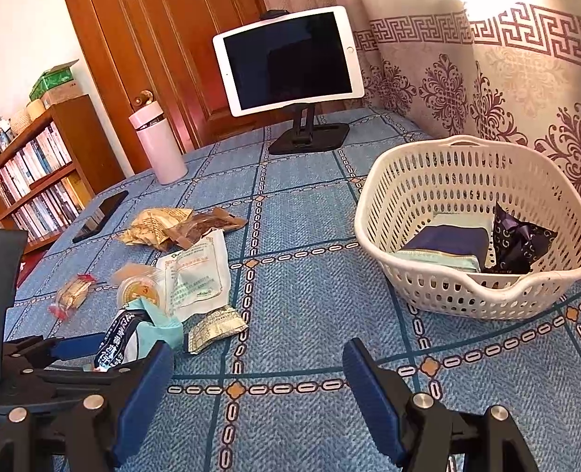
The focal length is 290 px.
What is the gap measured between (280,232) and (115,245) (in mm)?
261

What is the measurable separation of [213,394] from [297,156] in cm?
39.1

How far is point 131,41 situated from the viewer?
0.815 metres

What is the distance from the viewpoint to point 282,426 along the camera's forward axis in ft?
0.456

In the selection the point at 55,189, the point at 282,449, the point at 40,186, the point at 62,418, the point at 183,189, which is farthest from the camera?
the point at 55,189

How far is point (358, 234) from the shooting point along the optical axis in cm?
16.0

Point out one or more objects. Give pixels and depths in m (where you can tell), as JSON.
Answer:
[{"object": "dark blue packet", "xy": [446, 242], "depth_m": 0.161}, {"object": "tablet", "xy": [287, 60], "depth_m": 0.414}, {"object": "bookshelf", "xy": [12, 183]}, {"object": "dark phone", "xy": [101, 216], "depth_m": 0.481}, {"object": "pink bottle", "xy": [157, 146], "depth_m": 0.480}, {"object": "table", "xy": [306, 449], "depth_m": 0.124}]

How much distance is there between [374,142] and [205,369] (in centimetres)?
42.3

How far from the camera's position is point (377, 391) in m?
0.077

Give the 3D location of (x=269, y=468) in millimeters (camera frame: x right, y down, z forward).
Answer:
(-8, 126, 118)

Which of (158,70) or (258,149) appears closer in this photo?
(258,149)

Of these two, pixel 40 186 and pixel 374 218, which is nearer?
pixel 374 218

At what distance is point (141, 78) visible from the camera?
0.914 metres

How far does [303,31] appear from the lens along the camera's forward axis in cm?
38.2

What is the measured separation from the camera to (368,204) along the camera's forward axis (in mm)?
188

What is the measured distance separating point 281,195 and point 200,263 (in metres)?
0.155

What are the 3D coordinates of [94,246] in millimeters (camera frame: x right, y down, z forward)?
(-322, 10, 394)

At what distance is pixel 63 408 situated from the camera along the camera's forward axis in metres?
0.079
